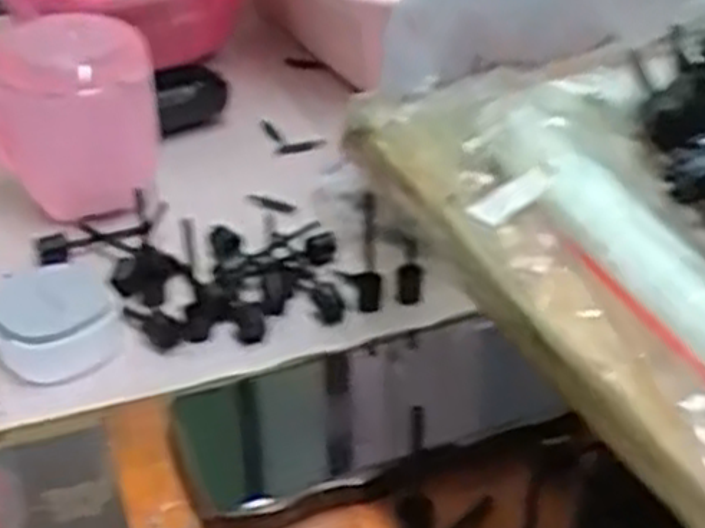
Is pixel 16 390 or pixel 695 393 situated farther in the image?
pixel 16 390

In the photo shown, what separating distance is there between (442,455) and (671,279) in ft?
0.551

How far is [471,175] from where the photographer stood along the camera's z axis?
0.331m

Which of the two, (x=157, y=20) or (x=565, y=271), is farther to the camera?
(x=157, y=20)

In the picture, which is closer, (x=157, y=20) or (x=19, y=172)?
(x=19, y=172)

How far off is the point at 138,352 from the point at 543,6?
25.0cm

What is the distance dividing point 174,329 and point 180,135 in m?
0.203

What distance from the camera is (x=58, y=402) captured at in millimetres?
472

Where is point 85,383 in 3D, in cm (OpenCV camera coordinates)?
(-11.9, 5.4, 47.3)

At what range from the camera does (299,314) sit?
51.4cm

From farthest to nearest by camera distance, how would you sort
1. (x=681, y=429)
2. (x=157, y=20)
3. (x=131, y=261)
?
(x=157, y=20) > (x=131, y=261) > (x=681, y=429)

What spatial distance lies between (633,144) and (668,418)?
4.65 inches

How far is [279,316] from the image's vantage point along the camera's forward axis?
0.512 meters

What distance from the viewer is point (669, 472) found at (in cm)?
23.1

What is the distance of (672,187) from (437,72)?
214mm

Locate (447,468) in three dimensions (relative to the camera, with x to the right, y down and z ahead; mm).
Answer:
(37, 81, 412)

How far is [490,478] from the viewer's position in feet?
1.346

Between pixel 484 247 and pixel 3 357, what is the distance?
25.5 centimetres

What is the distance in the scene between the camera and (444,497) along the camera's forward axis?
0.401m

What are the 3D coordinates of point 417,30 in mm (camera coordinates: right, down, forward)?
(28, -101, 457)

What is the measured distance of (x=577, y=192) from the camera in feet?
1.008

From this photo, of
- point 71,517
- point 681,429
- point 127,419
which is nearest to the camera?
point 681,429

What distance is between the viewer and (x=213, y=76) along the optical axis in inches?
26.47
